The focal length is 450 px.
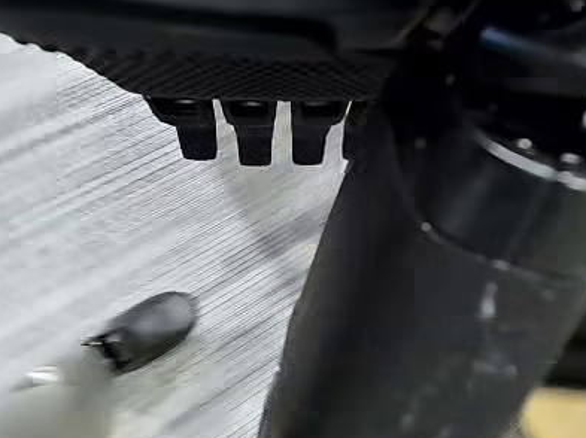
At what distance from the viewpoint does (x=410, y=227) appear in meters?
0.058

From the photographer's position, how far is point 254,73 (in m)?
0.077

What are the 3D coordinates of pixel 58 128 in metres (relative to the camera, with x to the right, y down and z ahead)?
(-0.328, -0.126, 0.637)

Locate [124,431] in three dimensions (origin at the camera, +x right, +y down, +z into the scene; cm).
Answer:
(-20.6, 26.2, 56.0)

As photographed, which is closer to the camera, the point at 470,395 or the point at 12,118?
the point at 470,395

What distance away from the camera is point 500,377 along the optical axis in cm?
6.3

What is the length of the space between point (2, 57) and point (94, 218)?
27.9cm

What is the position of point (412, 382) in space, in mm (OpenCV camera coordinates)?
(17, 24, 66)

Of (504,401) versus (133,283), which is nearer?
(504,401)

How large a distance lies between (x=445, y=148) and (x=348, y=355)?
0.115 feet

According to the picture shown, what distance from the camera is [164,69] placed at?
77 mm

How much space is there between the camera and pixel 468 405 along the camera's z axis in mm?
65

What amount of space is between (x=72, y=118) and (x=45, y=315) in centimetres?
27.3

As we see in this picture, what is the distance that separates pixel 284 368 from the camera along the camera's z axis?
0.282 feet

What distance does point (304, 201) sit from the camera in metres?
0.659

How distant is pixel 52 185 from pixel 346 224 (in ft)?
2.113

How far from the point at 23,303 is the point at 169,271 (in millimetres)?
183

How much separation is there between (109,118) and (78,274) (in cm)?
22.6

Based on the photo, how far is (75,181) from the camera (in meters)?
0.622

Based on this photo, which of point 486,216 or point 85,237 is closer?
point 486,216

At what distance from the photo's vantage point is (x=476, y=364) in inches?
2.45
